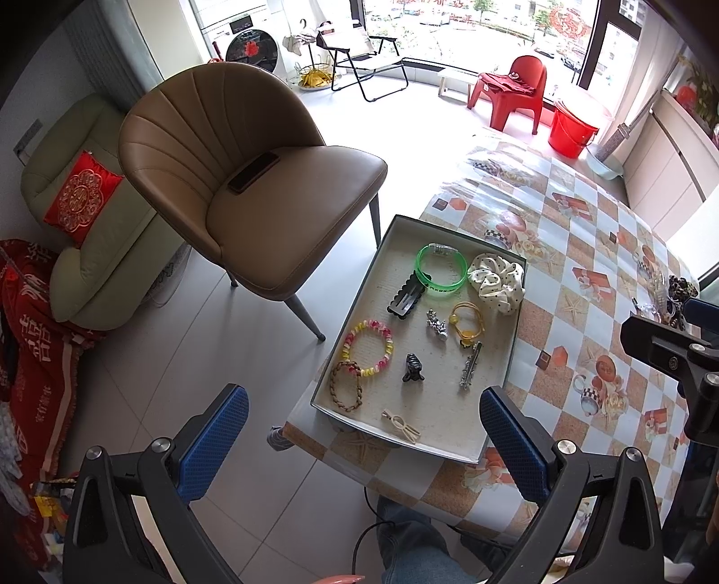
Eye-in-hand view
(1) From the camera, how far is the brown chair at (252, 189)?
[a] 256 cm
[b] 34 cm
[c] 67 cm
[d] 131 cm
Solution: [c]
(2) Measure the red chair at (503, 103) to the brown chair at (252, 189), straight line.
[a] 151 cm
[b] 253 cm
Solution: [a]
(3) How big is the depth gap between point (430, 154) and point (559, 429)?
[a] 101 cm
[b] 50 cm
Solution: [a]
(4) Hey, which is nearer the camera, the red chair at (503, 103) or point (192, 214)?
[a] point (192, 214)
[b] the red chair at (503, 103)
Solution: [a]
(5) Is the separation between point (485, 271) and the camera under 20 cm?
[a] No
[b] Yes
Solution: [a]
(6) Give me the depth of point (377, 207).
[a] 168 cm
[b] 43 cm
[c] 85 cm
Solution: [c]
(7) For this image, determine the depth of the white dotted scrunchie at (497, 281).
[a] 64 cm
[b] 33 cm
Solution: [b]
